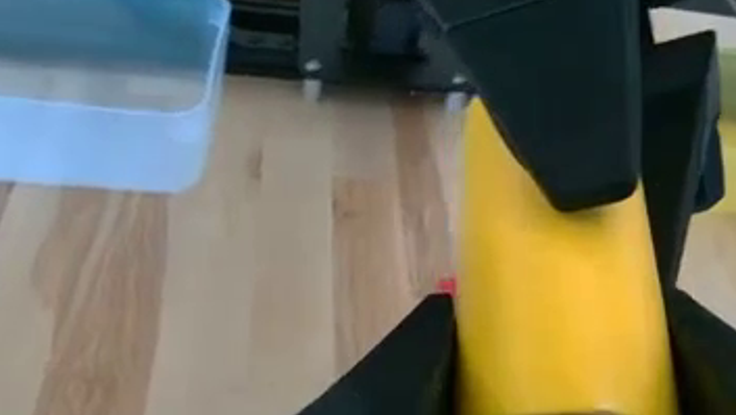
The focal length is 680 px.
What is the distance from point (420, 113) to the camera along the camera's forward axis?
0.51 meters

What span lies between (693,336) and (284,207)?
361 millimetres

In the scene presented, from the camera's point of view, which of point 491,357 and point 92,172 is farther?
point 92,172

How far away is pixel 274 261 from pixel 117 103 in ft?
0.55

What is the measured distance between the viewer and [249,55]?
510 mm

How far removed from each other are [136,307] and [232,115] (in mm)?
164

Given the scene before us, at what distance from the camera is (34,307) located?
366 millimetres

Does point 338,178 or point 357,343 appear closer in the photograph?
point 357,343

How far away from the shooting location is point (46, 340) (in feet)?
1.16

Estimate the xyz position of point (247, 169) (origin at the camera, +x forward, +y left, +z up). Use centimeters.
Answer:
(44.9, 7.6, 2.4)

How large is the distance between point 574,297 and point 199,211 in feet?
1.18

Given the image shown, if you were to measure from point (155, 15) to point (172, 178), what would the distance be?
129 millimetres

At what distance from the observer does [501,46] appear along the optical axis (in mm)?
103

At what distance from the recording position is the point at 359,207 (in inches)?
17.26

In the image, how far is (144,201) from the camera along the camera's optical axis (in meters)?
0.42

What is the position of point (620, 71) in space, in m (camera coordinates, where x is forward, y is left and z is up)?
(0.093, -0.036, 0.020)

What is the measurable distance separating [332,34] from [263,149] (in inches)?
4.39

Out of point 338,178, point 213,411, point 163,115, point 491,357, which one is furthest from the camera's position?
point 338,178

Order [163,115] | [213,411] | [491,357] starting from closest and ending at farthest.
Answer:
[491,357], [213,411], [163,115]

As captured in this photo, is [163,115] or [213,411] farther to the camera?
[163,115]

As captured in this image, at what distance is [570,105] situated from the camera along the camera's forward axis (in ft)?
0.31

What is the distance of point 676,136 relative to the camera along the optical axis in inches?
5.50

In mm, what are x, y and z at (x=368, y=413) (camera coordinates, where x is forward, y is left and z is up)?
(67, 0, -20)
